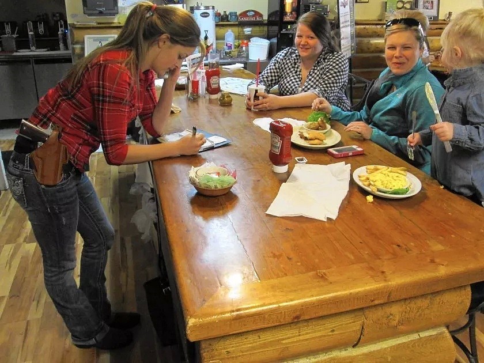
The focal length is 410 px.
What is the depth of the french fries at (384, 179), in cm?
138.2
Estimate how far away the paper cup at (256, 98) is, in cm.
228.5
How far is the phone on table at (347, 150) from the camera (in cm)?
167.6
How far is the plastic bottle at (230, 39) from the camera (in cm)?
509.0
